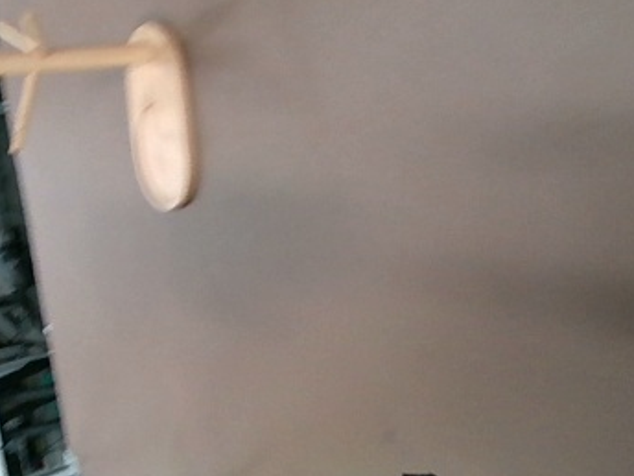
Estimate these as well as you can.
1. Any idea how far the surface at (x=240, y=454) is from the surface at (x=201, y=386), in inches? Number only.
4
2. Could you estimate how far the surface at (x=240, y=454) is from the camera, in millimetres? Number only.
880
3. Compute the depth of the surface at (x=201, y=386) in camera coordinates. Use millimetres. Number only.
932
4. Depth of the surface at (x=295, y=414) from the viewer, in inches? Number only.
30
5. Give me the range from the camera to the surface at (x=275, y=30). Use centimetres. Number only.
64
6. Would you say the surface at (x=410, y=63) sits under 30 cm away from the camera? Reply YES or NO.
NO
